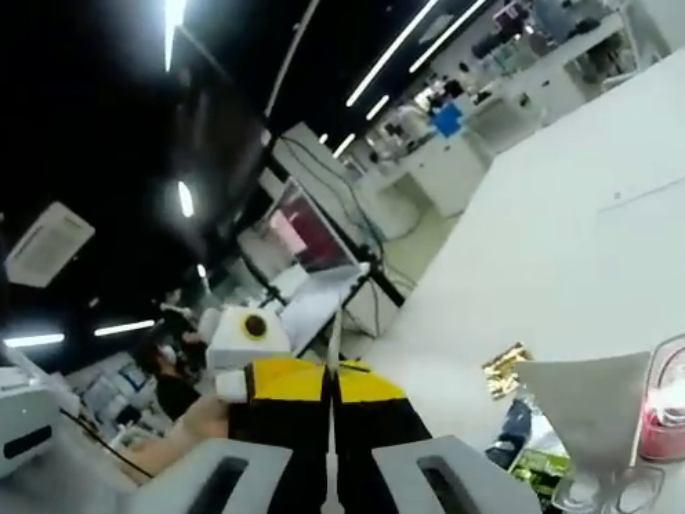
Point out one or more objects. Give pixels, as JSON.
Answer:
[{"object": "sachet", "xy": [334, 346]}, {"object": "white folded sheet", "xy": [591, 409]}, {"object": "pink-capped clear bottle", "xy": [678, 394]}]

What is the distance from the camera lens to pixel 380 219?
12.242ft

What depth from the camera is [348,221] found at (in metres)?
4.404

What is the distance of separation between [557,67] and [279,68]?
300.3cm

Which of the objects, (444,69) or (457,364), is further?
(444,69)

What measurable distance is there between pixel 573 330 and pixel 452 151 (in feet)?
8.131

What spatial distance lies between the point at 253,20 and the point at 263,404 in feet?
10.308

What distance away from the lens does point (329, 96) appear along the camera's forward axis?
4.594 metres

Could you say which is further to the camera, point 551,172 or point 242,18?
point 242,18

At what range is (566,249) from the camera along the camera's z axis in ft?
1.167

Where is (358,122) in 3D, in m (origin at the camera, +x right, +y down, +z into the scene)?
(0.307, -2.488, 5.026)

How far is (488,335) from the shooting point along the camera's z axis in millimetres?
377

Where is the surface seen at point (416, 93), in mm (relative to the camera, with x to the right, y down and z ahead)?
(1385, -2987, 4669)

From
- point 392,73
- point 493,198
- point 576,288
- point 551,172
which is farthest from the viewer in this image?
point 392,73

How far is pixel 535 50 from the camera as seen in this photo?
246.0 centimetres

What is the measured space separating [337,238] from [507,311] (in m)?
0.362

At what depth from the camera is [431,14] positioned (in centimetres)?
355.9

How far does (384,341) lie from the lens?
59.5cm
